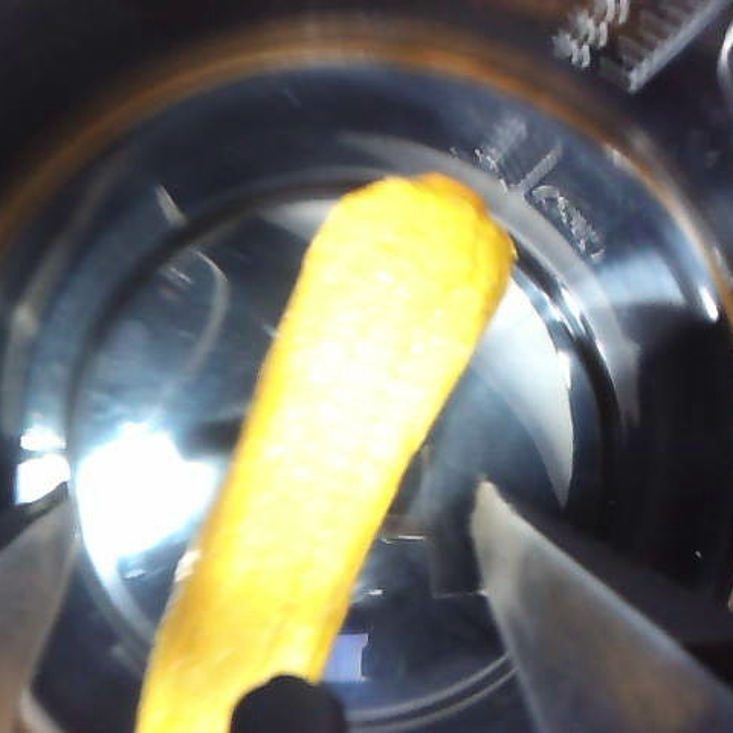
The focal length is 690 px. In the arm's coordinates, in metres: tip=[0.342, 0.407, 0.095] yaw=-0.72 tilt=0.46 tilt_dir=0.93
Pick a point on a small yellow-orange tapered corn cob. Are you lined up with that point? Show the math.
Small yellow-orange tapered corn cob: at (348, 443)
Going straight down, the gripper lands at: (275, 497)
Offset right in the image ≈ 0.013 m
Offset up in the image ≈ 0.010 m
Image right, in the arm's axes = (cos(yaw), sin(yaw)) = (cos(-0.72), sin(-0.72)) = (0.752, -0.659)
Image up, in the arm's axes = (-sin(yaw), cos(yaw)) = (0.659, 0.752)
Move = offset right · image right + offset up · image up = 0.013 · (0.752, -0.659) + 0.010 · (0.659, 0.752) = (0.016, -0.001) m
Goal = tip + move = (0.342, 0.407) + (0.016, -0.001) = (0.358, 0.406) m
Length of the move = √(0.016² + (-0.001)²) = 0.016 m
Lined up (within 0.02 m)? 0.016 < 0.02, so yes
